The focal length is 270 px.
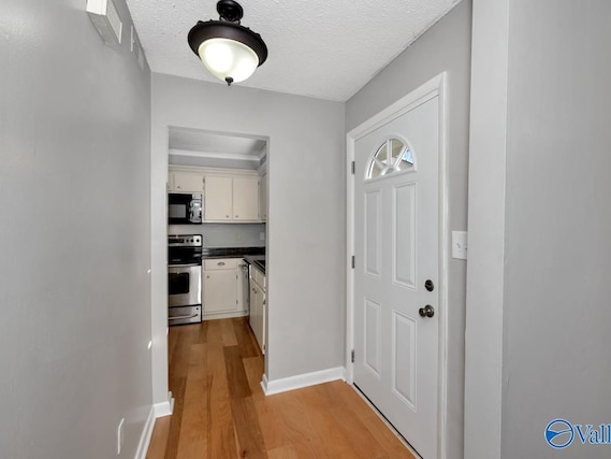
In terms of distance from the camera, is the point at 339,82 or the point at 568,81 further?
the point at 339,82

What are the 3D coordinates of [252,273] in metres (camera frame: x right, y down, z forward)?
(-0.63, 0.54, 3.32)

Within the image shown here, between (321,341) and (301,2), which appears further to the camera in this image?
(321,341)

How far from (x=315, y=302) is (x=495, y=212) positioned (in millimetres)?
1618

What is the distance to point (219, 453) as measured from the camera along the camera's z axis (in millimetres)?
1628

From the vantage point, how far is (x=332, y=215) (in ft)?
7.68

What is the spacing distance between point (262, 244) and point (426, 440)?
3603mm

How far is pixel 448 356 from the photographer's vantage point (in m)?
1.37

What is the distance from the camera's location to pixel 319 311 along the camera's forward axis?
7.64 ft

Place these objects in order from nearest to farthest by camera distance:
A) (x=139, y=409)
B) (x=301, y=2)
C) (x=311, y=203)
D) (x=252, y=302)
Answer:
(x=301, y=2) → (x=139, y=409) → (x=311, y=203) → (x=252, y=302)

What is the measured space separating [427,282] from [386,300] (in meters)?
0.45

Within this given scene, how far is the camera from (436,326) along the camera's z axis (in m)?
1.44

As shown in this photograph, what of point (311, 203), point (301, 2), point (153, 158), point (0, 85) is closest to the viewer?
point (0, 85)

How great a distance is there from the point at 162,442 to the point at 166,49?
2.41 meters

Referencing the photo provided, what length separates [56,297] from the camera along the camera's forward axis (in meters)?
0.76

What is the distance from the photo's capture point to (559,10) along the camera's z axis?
1010mm

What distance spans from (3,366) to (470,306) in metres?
1.37

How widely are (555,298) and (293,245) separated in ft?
5.29

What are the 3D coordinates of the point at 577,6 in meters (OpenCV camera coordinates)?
(1.07, -0.87, 1.04)

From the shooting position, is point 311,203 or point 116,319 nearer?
point 116,319

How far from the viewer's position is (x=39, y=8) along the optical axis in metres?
0.67

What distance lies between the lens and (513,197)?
96cm

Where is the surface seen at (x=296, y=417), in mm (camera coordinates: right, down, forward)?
(-55, 1320, 1916)
